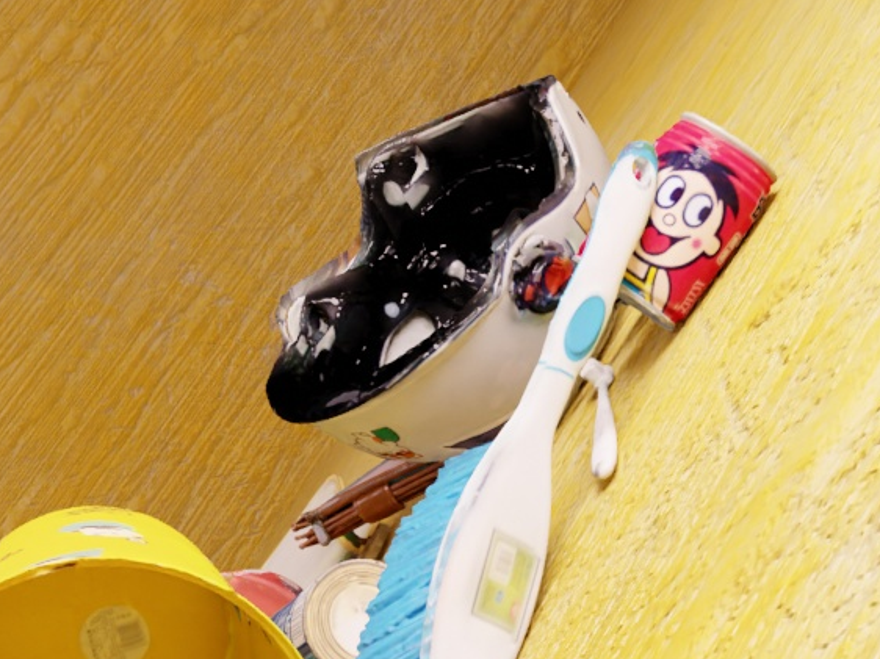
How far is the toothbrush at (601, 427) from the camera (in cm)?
75.0
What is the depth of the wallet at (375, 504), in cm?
105.0
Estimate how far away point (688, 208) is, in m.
0.706
